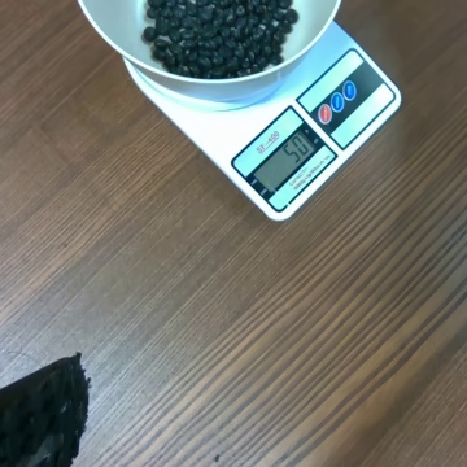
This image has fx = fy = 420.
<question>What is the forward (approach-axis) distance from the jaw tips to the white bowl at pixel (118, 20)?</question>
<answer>Something like 25.0 centimeters.</answer>
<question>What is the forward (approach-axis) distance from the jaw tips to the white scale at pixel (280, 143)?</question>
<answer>Something like 25.5 centimeters.</answer>
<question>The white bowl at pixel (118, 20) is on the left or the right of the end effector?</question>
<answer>The answer is left.</answer>
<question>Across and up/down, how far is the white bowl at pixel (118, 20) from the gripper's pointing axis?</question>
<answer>It's 11.9 centimeters to the left and 7.8 centimeters up.</answer>
